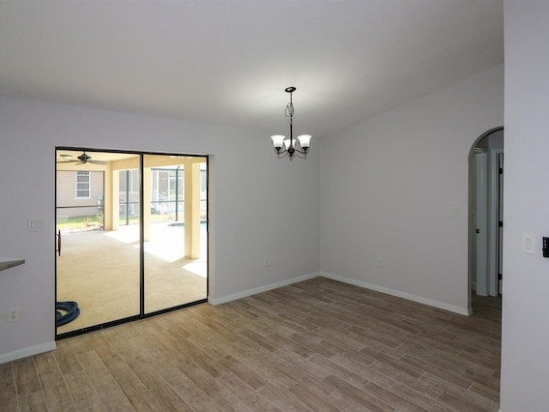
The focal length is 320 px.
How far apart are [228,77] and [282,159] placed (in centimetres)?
228

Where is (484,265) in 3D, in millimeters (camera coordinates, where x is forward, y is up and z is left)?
(4927, -942, -3333)

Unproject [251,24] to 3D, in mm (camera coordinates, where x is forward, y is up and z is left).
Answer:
(2437, 1377, 169)

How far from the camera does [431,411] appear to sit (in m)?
2.32

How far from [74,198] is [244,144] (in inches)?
91.5

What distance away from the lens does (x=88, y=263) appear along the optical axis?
4064 mm

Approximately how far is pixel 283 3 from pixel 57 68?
197 cm

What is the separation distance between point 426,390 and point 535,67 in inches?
98.8

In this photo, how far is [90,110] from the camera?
11.9 feet

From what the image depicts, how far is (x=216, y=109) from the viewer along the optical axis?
4111 millimetres

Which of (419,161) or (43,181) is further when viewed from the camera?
(419,161)

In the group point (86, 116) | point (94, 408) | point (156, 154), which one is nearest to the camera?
point (94, 408)

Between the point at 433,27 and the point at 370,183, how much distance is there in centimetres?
274

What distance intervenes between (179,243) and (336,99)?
303cm

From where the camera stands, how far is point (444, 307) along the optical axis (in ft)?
14.2

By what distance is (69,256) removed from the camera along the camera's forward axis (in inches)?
153

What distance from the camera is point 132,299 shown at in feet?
14.6

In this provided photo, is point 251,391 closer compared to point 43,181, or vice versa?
point 251,391

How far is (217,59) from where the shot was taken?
291 centimetres

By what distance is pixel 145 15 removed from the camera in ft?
7.25

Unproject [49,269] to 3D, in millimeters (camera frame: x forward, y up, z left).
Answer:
(3422, -659, 2332)

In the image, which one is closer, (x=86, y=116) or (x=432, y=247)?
(x=86, y=116)

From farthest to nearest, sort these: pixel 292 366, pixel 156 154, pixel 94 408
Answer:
pixel 156 154 > pixel 292 366 > pixel 94 408
